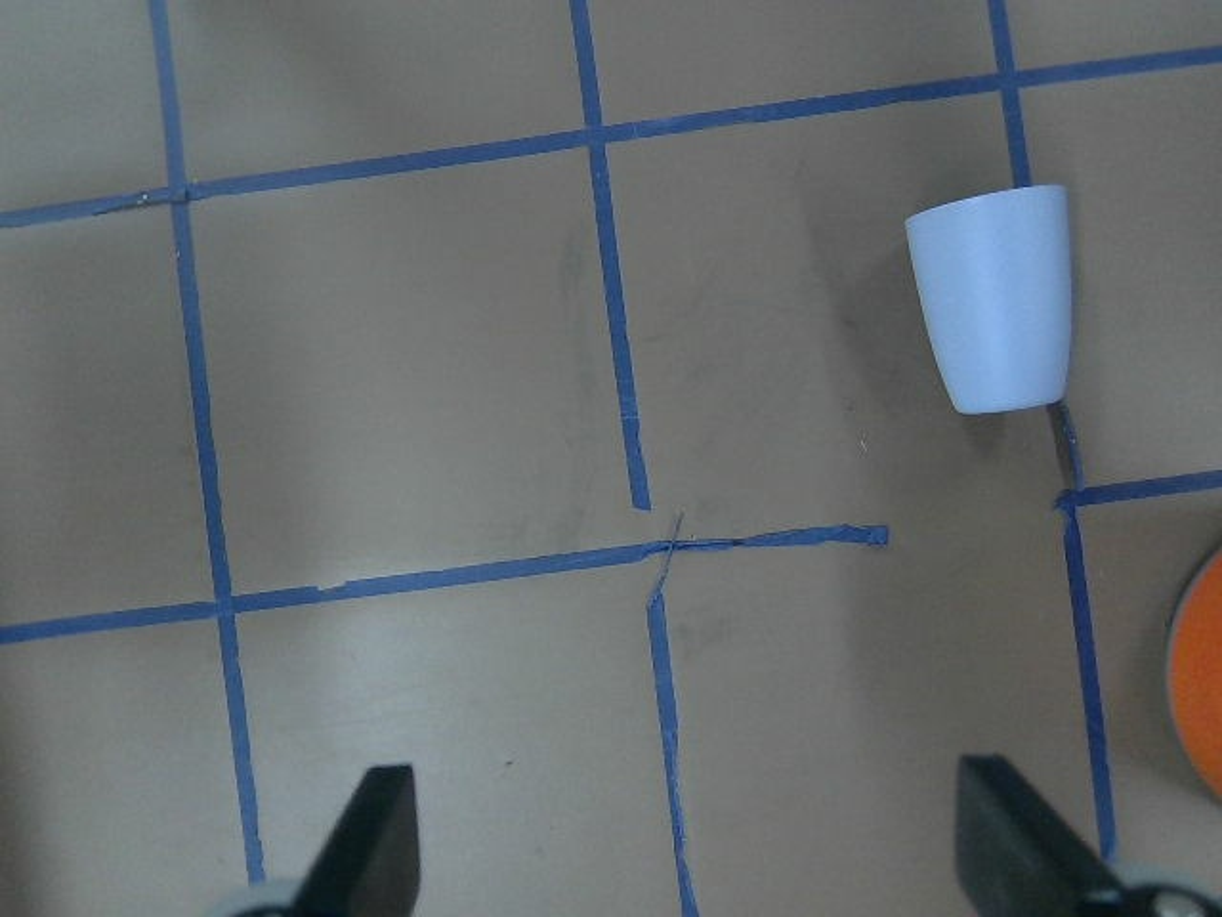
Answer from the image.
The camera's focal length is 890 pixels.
Q1. How far away does the cup at (990, 253) sit from the point where this was shot? In cm, please.
A1. 43.4 cm

Q2. What's the overall length of the cup at (990, 253)? In cm, please.
A2. 10.6 cm

